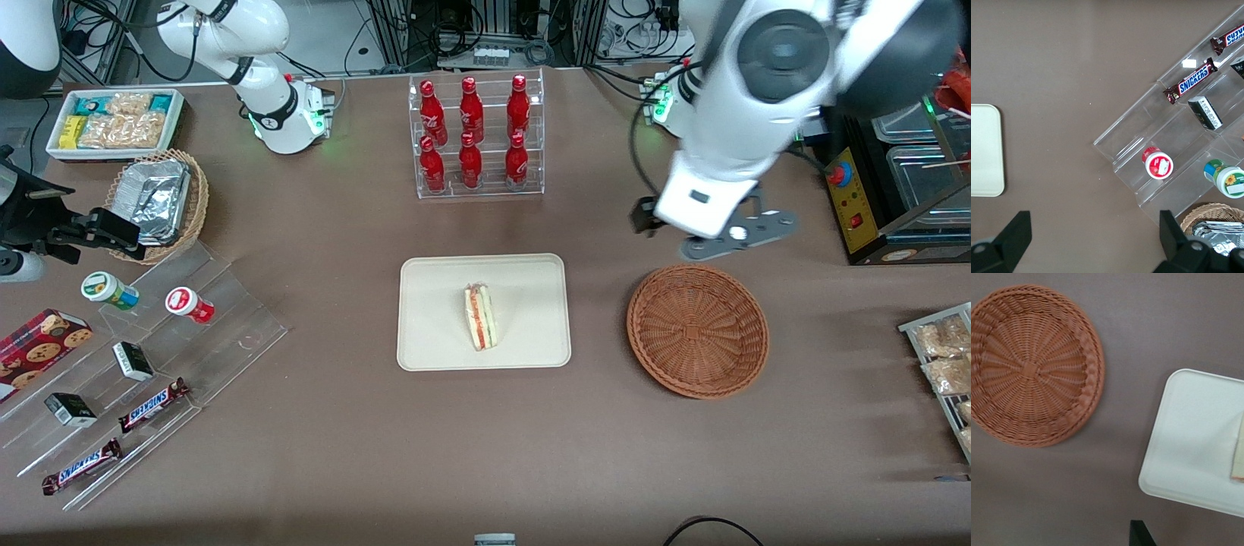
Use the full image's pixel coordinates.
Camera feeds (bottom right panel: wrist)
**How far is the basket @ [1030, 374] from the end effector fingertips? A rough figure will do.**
43 centimeters

